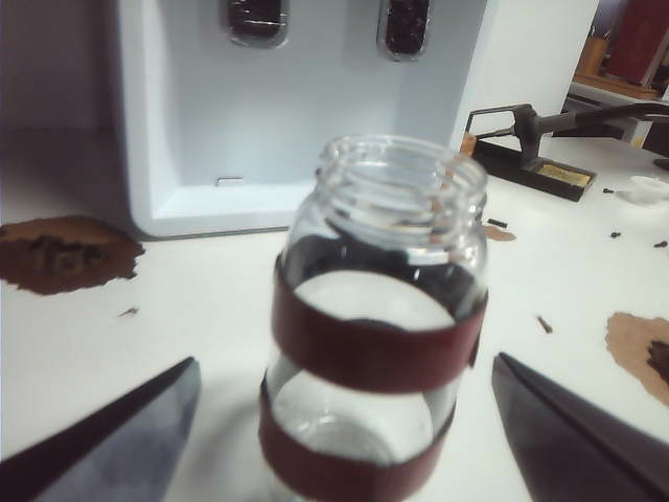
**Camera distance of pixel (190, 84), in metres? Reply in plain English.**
Seen from the camera, pixel (190, 84) lies at a depth of 0.303 metres.

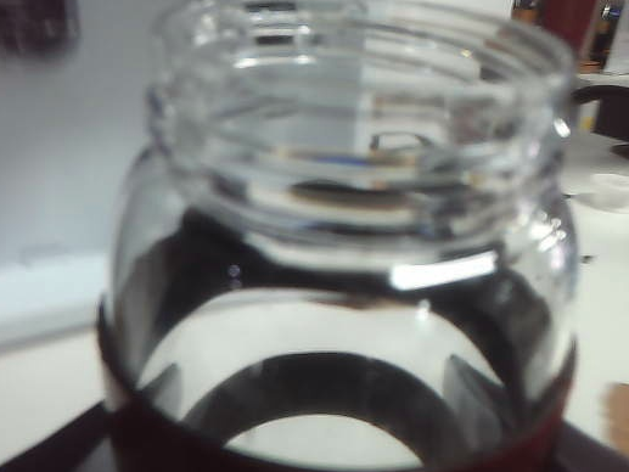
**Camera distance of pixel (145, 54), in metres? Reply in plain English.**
Seen from the camera, pixel (145, 54) lies at a depth of 0.258 metres.

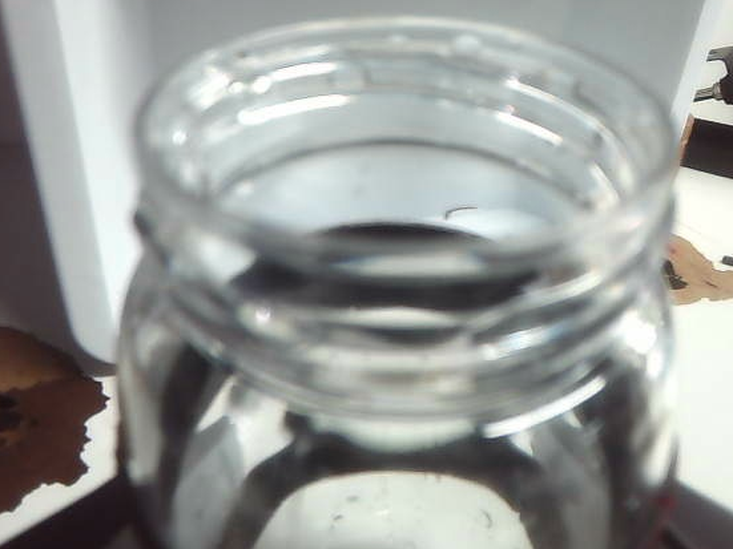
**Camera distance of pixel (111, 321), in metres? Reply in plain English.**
Seen from the camera, pixel (111, 321) lies at a depth of 0.210 metres.

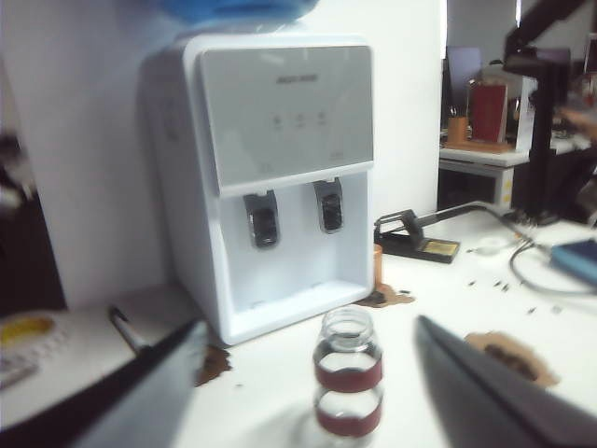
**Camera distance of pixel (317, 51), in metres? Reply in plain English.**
Seen from the camera, pixel (317, 51) lies at a depth of 0.490 metres.

